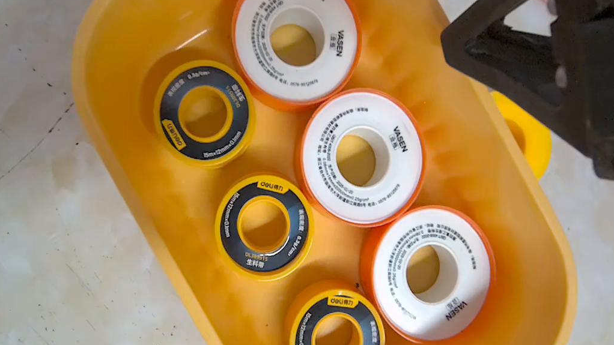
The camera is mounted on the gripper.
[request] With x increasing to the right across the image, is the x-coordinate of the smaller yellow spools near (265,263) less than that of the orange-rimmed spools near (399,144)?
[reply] Yes
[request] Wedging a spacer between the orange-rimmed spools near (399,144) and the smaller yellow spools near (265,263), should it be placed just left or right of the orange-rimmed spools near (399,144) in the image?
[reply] Left
